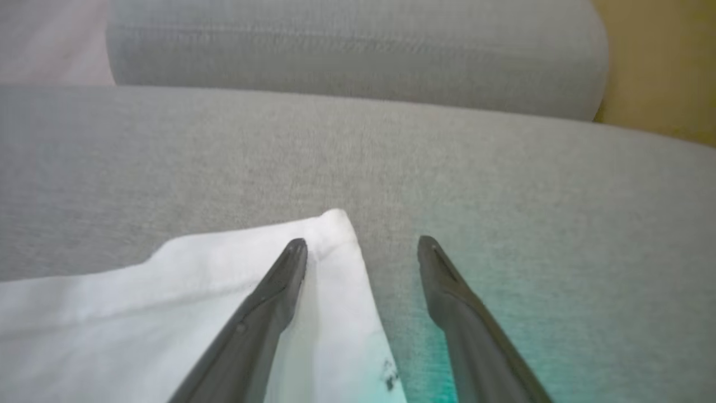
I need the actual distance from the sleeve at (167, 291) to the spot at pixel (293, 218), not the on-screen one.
Roughly 55 mm.

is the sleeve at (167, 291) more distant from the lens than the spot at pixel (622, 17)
no

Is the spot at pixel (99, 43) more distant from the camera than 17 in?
yes

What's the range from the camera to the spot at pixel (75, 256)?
Around 104 mm.

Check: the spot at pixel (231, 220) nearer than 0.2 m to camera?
yes

